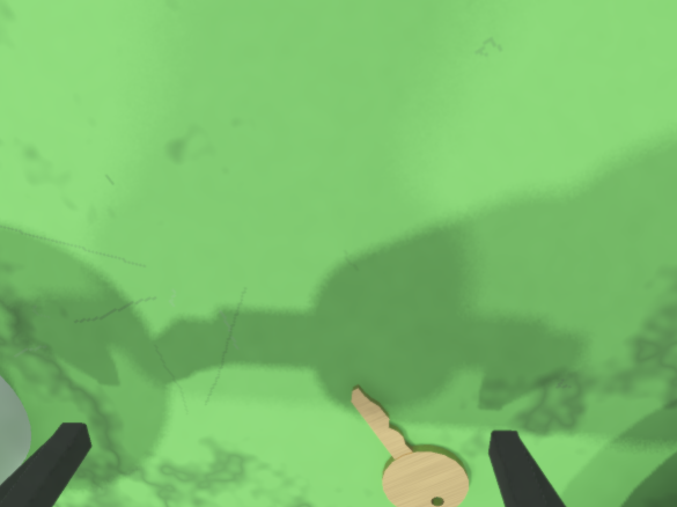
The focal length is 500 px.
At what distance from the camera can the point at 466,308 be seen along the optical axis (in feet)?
0.432

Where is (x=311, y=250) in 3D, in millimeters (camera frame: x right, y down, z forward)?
(-7, -1, 130)

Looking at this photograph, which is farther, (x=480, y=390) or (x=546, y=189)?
(x=480, y=390)

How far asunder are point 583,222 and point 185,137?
9.8 cm

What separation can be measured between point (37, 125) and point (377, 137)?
0.083 m

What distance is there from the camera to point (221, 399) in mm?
151

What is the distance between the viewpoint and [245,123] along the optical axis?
0.390 feet

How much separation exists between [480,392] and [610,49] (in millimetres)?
91

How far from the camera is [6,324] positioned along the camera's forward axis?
0.485ft

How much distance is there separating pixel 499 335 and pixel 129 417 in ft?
0.376

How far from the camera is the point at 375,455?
0.154 m

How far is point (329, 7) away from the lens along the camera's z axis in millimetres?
108

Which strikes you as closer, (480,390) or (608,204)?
(608,204)

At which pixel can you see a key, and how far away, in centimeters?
[413, 465], 15.0 centimeters

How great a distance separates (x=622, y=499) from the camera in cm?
15.1

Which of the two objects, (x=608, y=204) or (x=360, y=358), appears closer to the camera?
(x=608, y=204)

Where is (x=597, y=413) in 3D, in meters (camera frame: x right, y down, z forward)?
(0.073, 0.045, 0.140)

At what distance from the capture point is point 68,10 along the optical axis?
4.45 inches
